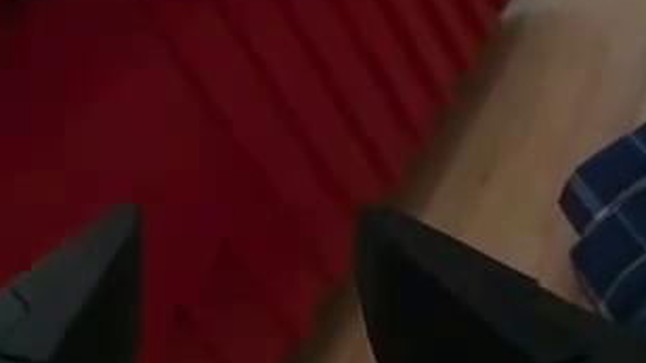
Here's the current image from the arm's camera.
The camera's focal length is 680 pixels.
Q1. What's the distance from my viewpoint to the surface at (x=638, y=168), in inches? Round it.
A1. The camera is 12 in from the surface at (x=638, y=168).

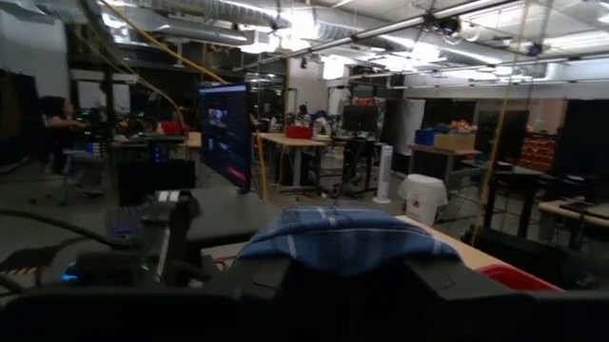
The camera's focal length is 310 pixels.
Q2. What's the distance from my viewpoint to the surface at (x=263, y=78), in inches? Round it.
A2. The camera is 215 in from the surface at (x=263, y=78).

